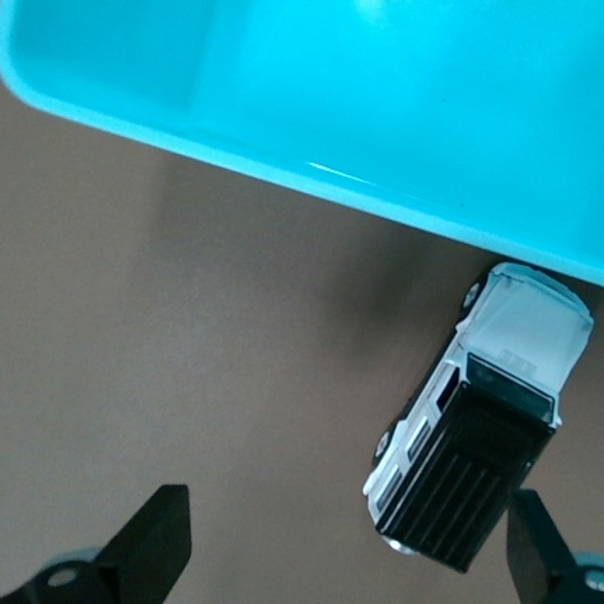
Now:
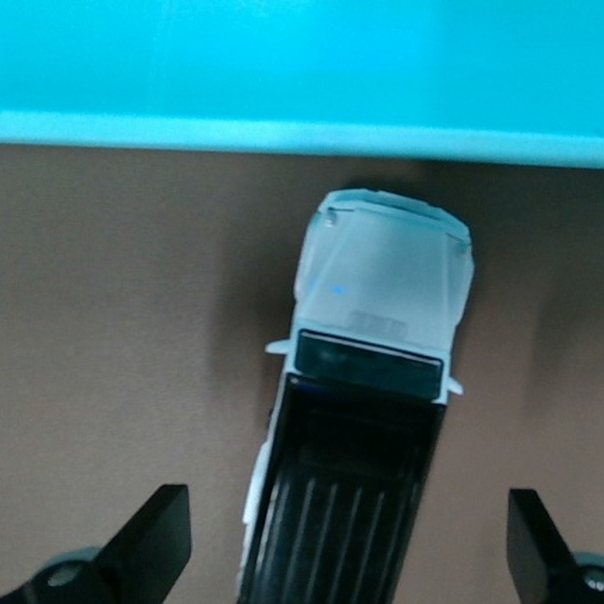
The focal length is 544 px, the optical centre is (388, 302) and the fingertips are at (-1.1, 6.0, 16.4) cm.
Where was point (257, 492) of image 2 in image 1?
[403, 448]
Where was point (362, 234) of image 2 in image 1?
[524, 300]
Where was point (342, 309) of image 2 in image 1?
[498, 346]
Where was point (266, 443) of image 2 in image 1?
[415, 416]
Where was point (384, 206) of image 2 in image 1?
[541, 283]
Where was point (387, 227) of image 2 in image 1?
[541, 299]
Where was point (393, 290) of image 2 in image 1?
[533, 343]
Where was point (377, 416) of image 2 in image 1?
[509, 424]
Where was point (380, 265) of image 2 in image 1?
[530, 324]
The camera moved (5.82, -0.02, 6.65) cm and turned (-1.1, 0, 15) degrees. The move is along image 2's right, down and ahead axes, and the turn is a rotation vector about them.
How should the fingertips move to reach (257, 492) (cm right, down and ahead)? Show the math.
Match in image 1: (403, 448)
Lens distortion: small
Without the rotation = (403, 448) rotated by (1.1, 0, -15) degrees = (439, 428)
Disparity in x = 439 - 257 = 182 px
Pixels from centre = 439 - 388 = 51 px
Depth = (focal length * move right - pixels from centre * move ahead) / disparity = (544 * 5.82 - 51 * 6.65) / 182 = (3166.08 - 339.15) / 182 = 2826.93 / 182 = 15.5 cm
Right of the camera = (x - centre x) * depth / focal length = (257 - 388) * 15.5 / 544 = -3.7 cm
Down from the camera = (y - centre y) * depth / focal length = (492 - 302) * 15.5 / 544 = 5.4 cm
From the fingertips = (right, down, depth) - fingertips = (-3.7, 5.4, 15.5) - (-1.1, 6.0, 16.4) = (-2.6, -0.6, -0.9) cm
Between the fingers? maybe
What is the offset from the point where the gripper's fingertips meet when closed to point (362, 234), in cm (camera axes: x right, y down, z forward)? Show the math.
Match in image 1: (524, 300)
Lens distortion: small
Without the rotation = (524, 300) rotated by (1.1, 0, -15) degrees = (518, 255)
Disparity in x = 518 - 362 = 156 px
Pixels from centre = 518 - 388 = 130 px
Depth = (focal length * move right - pixels from centre * move ahead) / disparity = (544 * 5.82 - 130 * 6.65) / 156 = (3166.08 - 864.5) / 156 = 2301.58 / 156 = 14.8 cm
Right of the camera = (x - centre x) * depth / focal length = (362 - 388) * 14.8 / 544 = -0.7 cm
Down from the camera = (y - centre y) * depth / focal length = (234 - 302) * 14.8 / 544 = -1.9 cm
From the fingertips = (right, down, depth) - fingertips = (-0.7, -1.9, 14.8) - (-1.1, 6.0, 16.4) = (0.4, -7.9, -1.6) cm
Between the fingers? no
